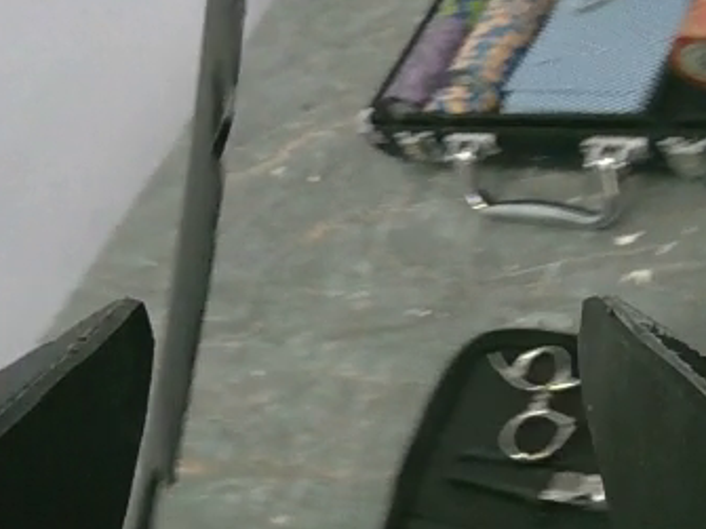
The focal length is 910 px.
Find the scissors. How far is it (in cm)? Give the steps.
Position in the image: (517, 367)
Opposite edges: (532, 349), (543, 461)
Apparent size = sqrt((543 - 532)**2 + (461 - 349)**2) = 113 px
True size ~ 5.2 cm
Depth = focal length * true size / apparent size = 910 * 5.2 / 113 = 41.9 cm
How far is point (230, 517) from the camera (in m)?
0.493
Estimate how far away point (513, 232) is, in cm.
49.3
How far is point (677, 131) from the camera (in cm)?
41.2
